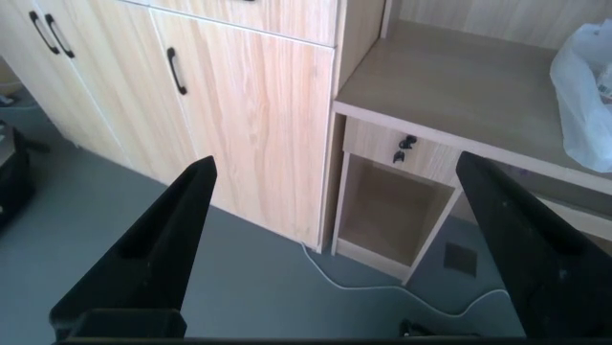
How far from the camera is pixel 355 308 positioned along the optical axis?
1.07 m

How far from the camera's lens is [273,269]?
1.15 m

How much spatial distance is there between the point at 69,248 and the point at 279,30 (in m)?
1.17

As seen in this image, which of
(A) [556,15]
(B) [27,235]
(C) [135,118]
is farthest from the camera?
(B) [27,235]

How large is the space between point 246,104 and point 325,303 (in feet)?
2.34

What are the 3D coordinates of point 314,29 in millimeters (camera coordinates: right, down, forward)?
(14, -277, 567)

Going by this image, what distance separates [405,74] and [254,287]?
0.84 m

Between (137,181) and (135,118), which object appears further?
(137,181)

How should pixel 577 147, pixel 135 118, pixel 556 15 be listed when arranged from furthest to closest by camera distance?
pixel 135 118 > pixel 556 15 > pixel 577 147

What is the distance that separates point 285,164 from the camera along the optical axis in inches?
34.23

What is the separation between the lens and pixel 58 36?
34.80 inches

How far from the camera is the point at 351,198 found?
1.08m

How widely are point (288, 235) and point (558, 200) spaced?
79.3 cm

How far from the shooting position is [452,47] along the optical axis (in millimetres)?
816

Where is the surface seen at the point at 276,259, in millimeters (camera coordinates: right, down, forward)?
(-110, 291, 1178)

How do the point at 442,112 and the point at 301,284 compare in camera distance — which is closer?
the point at 442,112

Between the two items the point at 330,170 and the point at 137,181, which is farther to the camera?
the point at 137,181

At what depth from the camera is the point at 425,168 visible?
0.70 meters

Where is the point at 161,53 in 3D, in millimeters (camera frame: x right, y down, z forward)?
(-357, -316, 765)

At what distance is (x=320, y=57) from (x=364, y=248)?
0.71 m

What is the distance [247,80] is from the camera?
71.4 cm

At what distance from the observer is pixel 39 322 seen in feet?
3.37

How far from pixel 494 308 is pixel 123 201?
147.1cm
